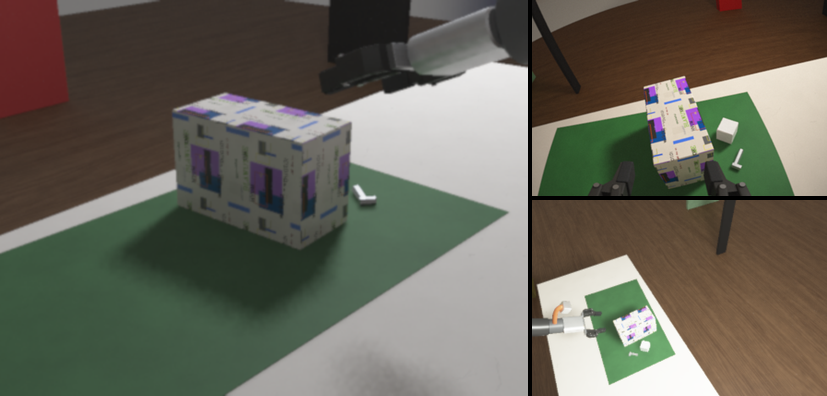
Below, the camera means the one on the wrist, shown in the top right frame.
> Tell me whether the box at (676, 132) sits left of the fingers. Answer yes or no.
no
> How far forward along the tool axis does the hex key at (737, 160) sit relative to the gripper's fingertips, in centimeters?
The remaining forward travel before the fingers are even with the hex key at (737, 160) is 11.3 cm.
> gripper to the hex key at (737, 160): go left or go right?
To bring the tool in line with the hex key at (737, 160), nudge it right.
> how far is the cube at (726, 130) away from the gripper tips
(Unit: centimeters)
The straight-line distance between the gripper tips and the cube at (726, 130) is 18.4 cm.
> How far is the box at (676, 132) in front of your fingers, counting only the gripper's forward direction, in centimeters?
Moving straight along its axis, the tool tip reaches the level of the box at (676, 132) after 8.9 cm.
